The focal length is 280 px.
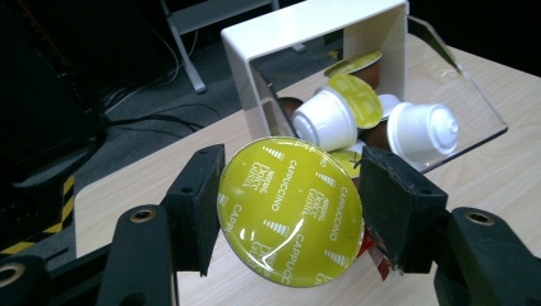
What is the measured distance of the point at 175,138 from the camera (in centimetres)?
154.8

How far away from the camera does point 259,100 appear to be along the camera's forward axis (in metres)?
0.21

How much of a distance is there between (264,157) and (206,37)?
237.2 cm

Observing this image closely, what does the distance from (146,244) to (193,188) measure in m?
0.02

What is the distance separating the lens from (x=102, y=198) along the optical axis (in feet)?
1.54

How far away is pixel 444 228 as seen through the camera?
0.07m

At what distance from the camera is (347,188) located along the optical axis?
0.10 metres

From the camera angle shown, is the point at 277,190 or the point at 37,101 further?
the point at 37,101

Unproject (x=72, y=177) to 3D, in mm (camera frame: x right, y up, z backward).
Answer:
(-1060, -131, -1466)

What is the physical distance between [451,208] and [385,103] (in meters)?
0.21

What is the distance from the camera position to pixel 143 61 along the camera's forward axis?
6.151ft

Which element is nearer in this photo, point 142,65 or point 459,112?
point 459,112

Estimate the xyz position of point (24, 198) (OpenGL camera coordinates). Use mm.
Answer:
(-1158, -212, -1294)

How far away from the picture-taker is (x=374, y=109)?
0.746ft

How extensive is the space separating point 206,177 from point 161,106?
1.85 metres

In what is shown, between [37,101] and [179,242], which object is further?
[37,101]

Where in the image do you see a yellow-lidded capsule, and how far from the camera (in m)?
(290, 213), 0.089 m

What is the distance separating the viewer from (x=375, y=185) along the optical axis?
0.09 metres
